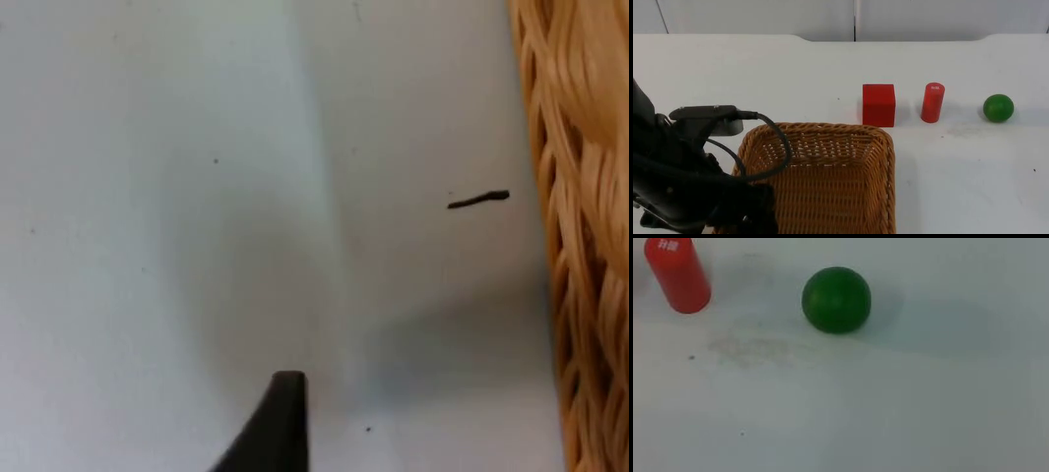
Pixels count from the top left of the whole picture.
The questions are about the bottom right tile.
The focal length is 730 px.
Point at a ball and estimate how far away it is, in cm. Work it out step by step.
Pixel: (837, 301)
Opposite edges: (801, 300), (870, 300)
Size in the image = 870 - 801 = 69 px
Physical size ≈ 4.3 cm
Distance from the camera = focal length * physical size / size in the image = 730 * 4.3 / 69 = 45.5 cm
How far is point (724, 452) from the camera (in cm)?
44.6
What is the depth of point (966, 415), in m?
0.46
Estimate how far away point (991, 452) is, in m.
0.45
